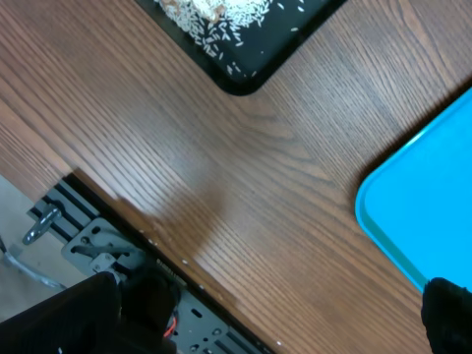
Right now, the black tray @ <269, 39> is 10.2 in from the gripper tips.
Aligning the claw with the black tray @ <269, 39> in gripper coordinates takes 0.1 in left and 2.2 in up.
